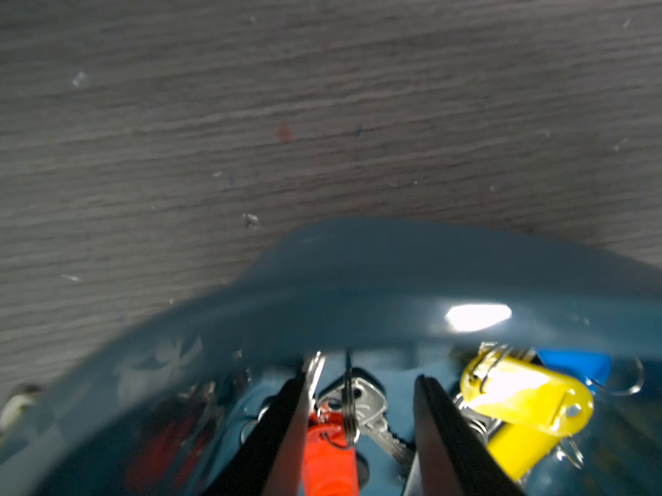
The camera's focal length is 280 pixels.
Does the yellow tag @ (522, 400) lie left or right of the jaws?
Right.
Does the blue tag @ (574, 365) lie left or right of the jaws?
Right.
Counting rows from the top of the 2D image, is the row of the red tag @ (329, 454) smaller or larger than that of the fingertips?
Larger.
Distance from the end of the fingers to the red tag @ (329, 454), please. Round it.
3 cm.
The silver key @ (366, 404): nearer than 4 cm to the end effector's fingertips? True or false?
True.
